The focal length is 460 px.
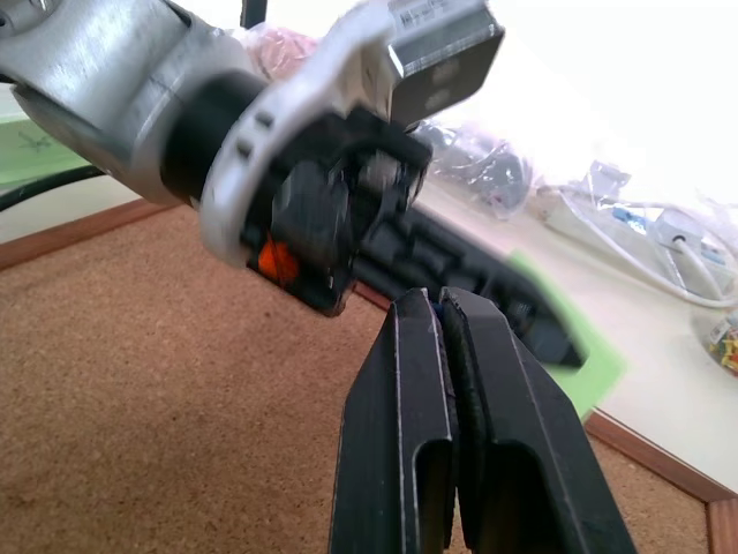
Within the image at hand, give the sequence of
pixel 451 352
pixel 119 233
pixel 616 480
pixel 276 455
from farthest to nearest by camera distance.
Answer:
1. pixel 119 233
2. pixel 616 480
3. pixel 276 455
4. pixel 451 352

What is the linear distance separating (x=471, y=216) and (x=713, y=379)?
23.3 cm

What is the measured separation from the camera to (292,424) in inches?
8.19

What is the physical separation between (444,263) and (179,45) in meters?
0.098

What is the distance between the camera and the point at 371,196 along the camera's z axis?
0.135 m

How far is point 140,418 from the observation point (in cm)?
19.0

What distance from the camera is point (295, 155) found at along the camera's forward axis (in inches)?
4.82

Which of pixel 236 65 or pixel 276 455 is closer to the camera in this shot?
pixel 236 65

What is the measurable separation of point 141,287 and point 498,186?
35.5 cm

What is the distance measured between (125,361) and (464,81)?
0.188 m

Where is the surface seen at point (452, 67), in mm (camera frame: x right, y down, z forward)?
(27, -64, 139)

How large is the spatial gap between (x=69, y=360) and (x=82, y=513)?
0.072 meters

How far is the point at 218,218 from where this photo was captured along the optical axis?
122mm

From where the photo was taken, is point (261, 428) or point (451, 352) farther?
point (261, 428)

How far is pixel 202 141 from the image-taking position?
128mm

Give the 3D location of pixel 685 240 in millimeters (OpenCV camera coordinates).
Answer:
(291, -32, 407)

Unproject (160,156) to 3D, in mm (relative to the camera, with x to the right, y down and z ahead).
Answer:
(-59, -35, 131)

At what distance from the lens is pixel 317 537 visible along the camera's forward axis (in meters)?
0.172

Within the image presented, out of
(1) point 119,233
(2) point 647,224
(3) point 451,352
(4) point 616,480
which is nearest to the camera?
(3) point 451,352

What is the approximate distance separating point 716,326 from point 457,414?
0.405m

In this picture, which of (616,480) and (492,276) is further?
(616,480)

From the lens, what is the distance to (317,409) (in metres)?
0.218

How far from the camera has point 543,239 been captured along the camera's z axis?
445 millimetres
